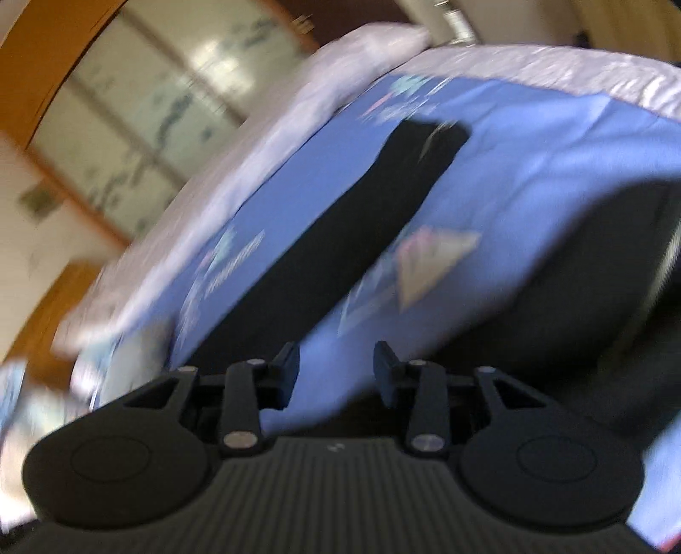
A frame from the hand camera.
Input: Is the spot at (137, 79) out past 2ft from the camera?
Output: Yep.
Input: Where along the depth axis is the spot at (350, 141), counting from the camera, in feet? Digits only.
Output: 2.2
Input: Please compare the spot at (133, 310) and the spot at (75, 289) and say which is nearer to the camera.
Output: spot at (133, 310)
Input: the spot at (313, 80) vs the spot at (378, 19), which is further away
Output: spot at (378, 19)
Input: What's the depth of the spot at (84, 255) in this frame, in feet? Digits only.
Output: 5.7
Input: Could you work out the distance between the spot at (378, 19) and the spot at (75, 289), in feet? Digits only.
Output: 9.5
